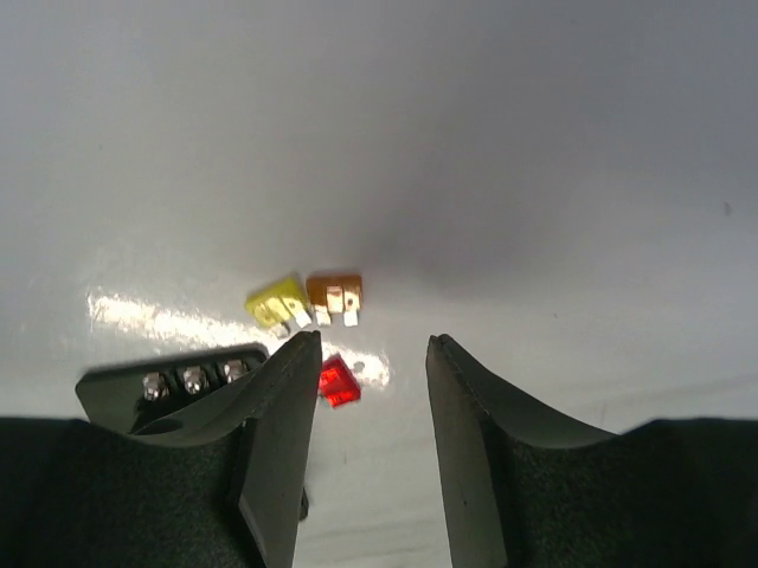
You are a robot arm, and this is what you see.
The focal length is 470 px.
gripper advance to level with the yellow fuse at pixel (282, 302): 2.0 centimetres
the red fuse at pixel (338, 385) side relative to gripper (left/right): left
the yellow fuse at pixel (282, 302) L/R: left
